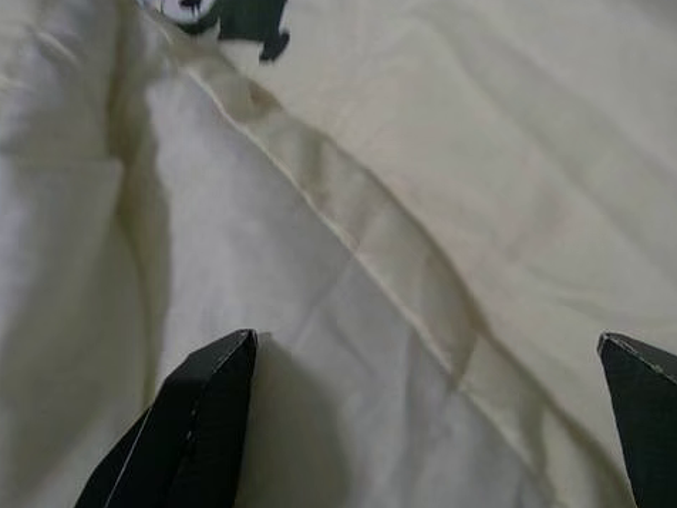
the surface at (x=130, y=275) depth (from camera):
5.4 inches
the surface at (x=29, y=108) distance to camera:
6.4 inches
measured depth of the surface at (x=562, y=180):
5.5 inches
